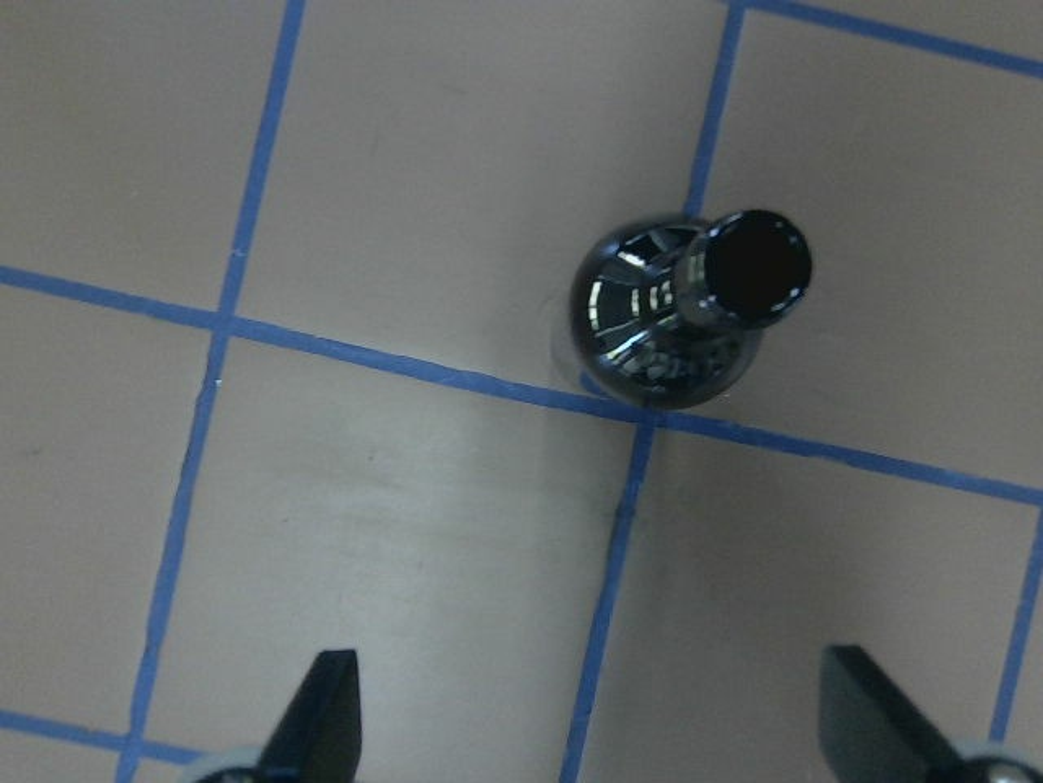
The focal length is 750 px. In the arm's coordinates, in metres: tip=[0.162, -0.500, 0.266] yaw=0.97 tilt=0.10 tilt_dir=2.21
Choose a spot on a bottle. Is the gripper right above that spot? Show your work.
Bottle: at (636, 338)
Where the gripper would land: (533, 490)
Gap right in the picture ~ 0.028 m
Gap up in the picture ~ 0.075 m
Picture right, in the arm's axes = (cos(yaw), sin(yaw)) = (cos(0.97), sin(0.97)) = (0.565, 0.825)
Picture up, in the arm's axes = (-sin(yaw), cos(yaw)) = (-0.825, 0.565)
Move = gap right * picture right + gap up * picture up = 0.028 * (0.565, 0.825) + 0.075 * (-0.825, 0.565) = (-0.046, 0.065) m
Goal = tip + move = (0.162, -0.500) + (-0.046, 0.065) = (0.116, -0.435) m
Distance to move = sqrt((-0.046)**2 + 0.065**2) = 0.080 m
Lined up (within 0.02 m)? 0.080 >= 0.02, so no
